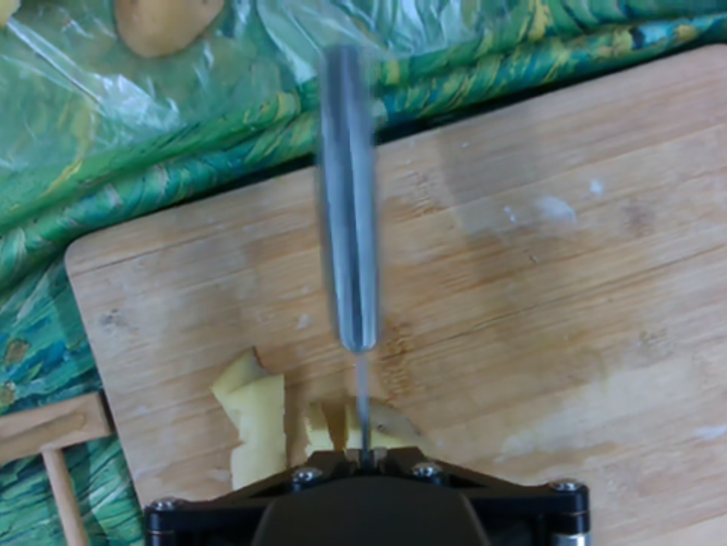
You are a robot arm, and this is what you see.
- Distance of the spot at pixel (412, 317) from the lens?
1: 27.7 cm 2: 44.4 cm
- 1
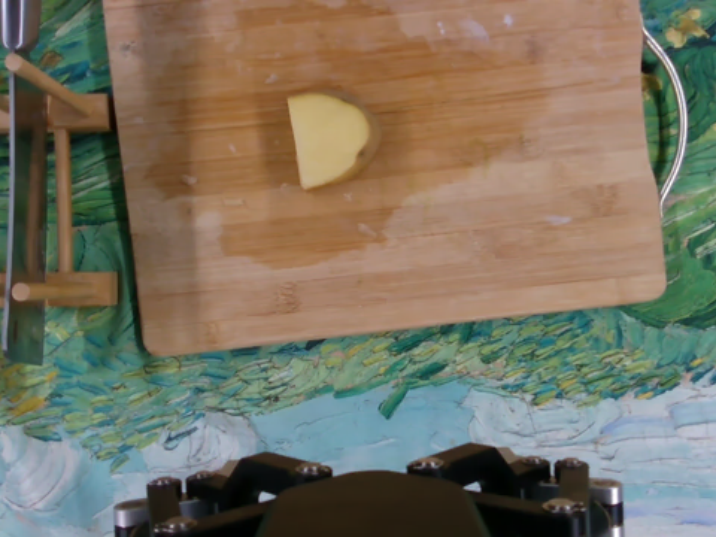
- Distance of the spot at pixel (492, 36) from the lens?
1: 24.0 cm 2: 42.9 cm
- 2
